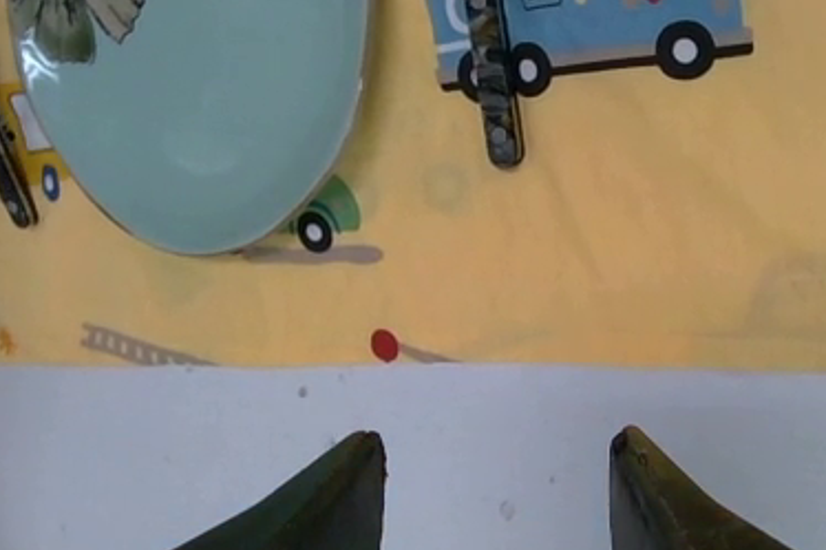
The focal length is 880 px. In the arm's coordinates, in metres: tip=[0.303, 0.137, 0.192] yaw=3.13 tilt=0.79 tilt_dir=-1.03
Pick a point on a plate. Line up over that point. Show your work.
Plate: pixel (191, 18)
Spot straight below the gripper: (741, 293)
Offset right in the image: about -0.226 m
Offset up in the image: about 0.101 m
Image right, in the arm's axes = (cos(yaw), sin(yaw)) = (cos(3.13), sin(3.13)) = (-1.000, 0.012)
Image up, in the arm's axes = (-sin(yaw), cos(yaw)) = (-0.012, -1.000)
Move = offset right * image right + offset up * image up = -0.226 * (-1.000, 0.012) + 0.101 * (-0.012, -1.000) = (0.225, -0.104) m
Target = tip + move = (0.303, 0.137) + (0.225, -0.104) = (0.528, 0.033) m
Length of the move = sqrt(0.225^2 + (-0.104)^2) = 0.248 m
Lined up to begin with (within 0.02 m)? 0.248 >= 0.02, so no
